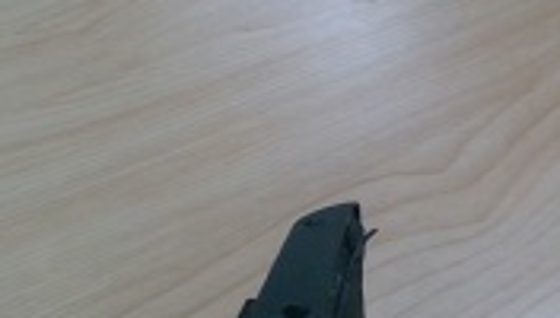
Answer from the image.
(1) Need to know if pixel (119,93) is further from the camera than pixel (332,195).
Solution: Yes.
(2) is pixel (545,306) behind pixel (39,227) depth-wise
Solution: No.
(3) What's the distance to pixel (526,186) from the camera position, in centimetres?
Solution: Approximately 22.4 cm.
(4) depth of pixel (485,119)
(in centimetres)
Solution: Approximately 24.7 cm.
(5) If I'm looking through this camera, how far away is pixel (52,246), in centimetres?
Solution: Approximately 22.9 cm.
